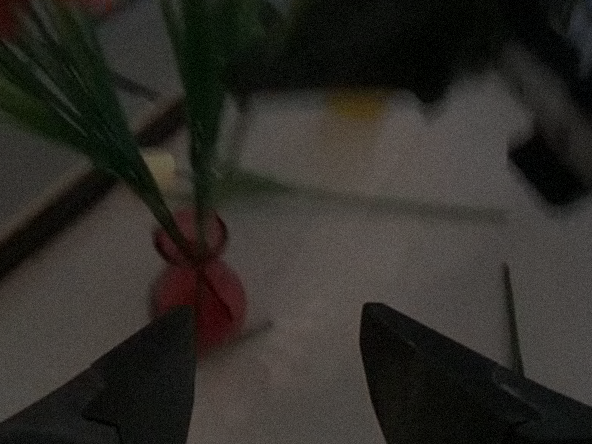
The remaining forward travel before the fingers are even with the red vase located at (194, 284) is 17.9 cm.
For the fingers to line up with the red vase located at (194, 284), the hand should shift 3.4 cm left.
